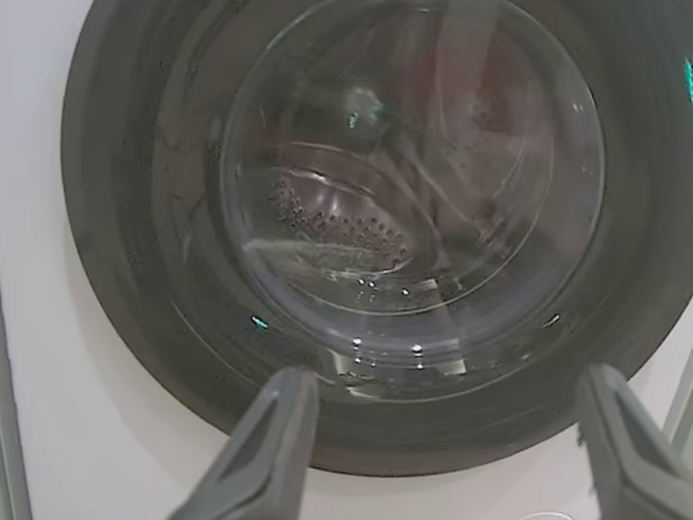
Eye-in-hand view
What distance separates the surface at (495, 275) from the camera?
59.3 cm.

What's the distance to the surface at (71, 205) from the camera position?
49.2 cm.

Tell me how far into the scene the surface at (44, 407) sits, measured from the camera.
58.3 cm.

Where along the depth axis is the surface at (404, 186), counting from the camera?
56.3 cm.

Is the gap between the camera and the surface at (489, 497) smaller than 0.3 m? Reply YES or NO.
NO.

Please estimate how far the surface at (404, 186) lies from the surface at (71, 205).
24.2 cm.

